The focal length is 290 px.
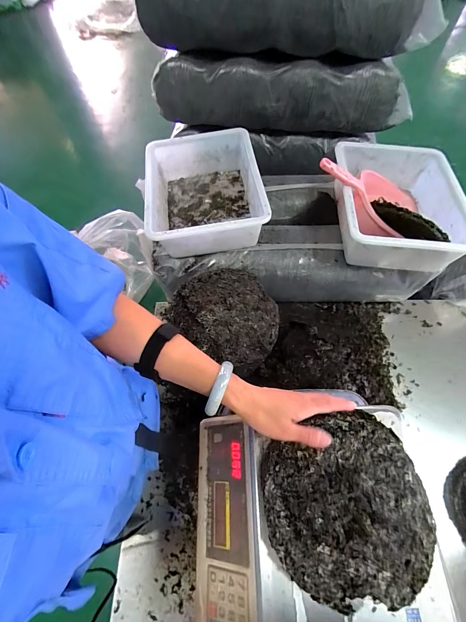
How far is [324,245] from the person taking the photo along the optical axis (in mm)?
729

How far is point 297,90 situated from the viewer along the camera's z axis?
3.000ft

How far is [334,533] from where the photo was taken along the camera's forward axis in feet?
1.090

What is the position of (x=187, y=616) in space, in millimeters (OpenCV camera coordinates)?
(-87, 584, 546)

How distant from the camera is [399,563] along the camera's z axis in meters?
0.333

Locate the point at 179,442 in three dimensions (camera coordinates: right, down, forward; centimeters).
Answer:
(-12.8, 31.5, 68.5)

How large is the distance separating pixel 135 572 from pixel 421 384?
0.783 meters

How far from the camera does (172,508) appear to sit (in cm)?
62.4

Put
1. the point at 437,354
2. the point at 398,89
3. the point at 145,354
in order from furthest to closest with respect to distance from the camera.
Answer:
1. the point at 398,89
2. the point at 437,354
3. the point at 145,354

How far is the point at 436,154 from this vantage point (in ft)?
2.504

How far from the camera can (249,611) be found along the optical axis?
36.2 cm

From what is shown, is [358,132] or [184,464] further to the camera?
[358,132]

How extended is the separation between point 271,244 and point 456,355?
1.934 feet

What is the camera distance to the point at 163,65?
908 mm

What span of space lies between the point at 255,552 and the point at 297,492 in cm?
10.5

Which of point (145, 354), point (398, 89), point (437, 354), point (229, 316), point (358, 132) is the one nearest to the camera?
point (145, 354)

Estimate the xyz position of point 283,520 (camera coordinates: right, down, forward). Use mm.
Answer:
(62, 257, 351)

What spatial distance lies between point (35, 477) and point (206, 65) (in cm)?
110.2

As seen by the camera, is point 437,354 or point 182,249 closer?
point 182,249

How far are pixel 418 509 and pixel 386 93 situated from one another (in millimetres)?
1155

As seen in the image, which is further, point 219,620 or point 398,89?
point 398,89

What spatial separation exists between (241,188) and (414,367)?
68.4 centimetres

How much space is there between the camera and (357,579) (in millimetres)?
326
